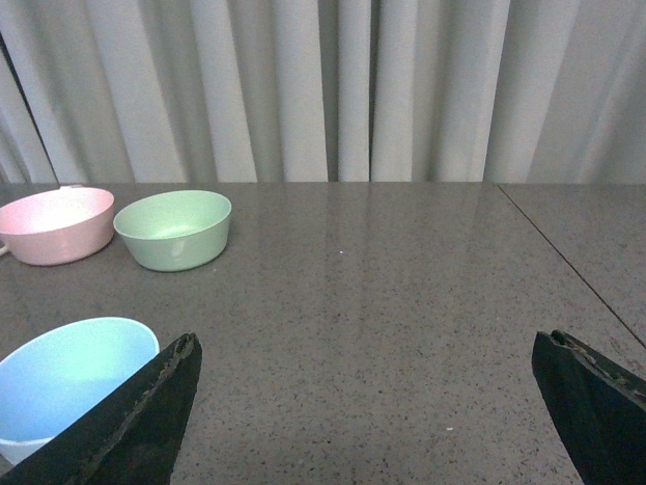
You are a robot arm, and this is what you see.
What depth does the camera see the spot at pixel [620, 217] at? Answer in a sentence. It's about 51 centimeters away.
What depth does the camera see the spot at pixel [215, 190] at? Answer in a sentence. It's about 61 centimeters away.
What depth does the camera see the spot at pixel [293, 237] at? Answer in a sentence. It's about 48 centimeters away.
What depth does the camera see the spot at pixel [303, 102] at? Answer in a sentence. It's about 57 centimeters away.
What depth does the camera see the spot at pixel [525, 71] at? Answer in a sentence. It's about 55 centimeters away.
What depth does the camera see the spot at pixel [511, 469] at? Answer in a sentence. It's about 23 centimeters away.
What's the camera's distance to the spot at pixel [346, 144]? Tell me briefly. Approximately 61 centimeters.
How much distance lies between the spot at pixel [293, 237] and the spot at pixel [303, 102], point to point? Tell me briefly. Somewhere around 21 centimeters.
